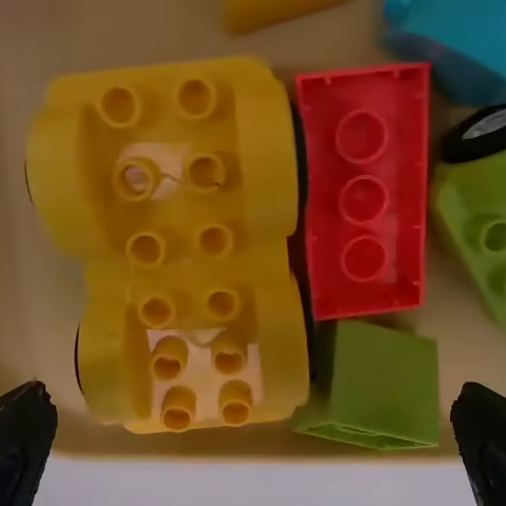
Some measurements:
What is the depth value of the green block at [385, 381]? 4.5in.
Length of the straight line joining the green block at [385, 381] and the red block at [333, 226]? 1.8in.
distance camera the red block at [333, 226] 4.3in.
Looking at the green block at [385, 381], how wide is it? 1.3in.
